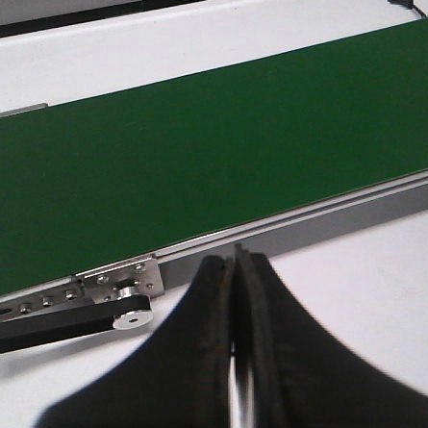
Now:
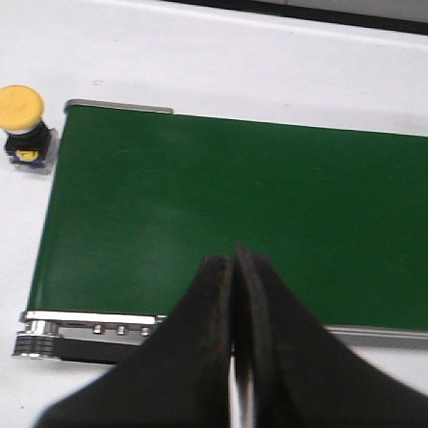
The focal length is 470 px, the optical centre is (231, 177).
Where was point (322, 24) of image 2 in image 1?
[182, 6]
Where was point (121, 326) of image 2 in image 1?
[45, 297]
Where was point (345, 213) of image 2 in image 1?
[232, 133]
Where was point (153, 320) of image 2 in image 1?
[73, 278]
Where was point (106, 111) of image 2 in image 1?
out of view
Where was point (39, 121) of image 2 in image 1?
out of view
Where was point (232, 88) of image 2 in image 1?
[114, 82]
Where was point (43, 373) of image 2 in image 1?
out of view
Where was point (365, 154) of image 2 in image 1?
[237, 82]
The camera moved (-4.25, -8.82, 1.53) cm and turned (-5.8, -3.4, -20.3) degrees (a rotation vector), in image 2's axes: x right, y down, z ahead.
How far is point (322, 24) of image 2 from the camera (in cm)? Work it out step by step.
In image 1: (182, 6)
Lens distortion: small
Corrected for the turn = (182, 6) rotated by (5.8, 3.4, 20.3) degrees = (282, -51)
Parallax in y = -51 − 24 = -75 px
Pixels from centre = -51 − 177 = -228 px
Depth = (focal length × move down − pixels from centre × move ahead) / parallax = (470 × (-8.82) − (-228) × 1.53) / (-75) = (-4145.4 − (-348.84)) / (-75) = -3796.56 / (-75) = 50.6 cm
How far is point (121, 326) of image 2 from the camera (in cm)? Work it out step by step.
In image 1: (45, 297)
Lens distortion: small
Corrected for the turn = (45, 297) rotated by (5.8, 3.4, 20.3) degrees = (58, 182)
Parallax in y = 182 − 326 = -144 px
Pixels from centre = 182 − 177 = 5 px
Depth = (focal length × move down − pixels from centre × move ahead) / parallax = (470 × (-8.82) − 5 × 1.53) / (-144) = (-4145.4 − 7.65) / (-144) = -4153.05 / (-144) = 28.8 cm
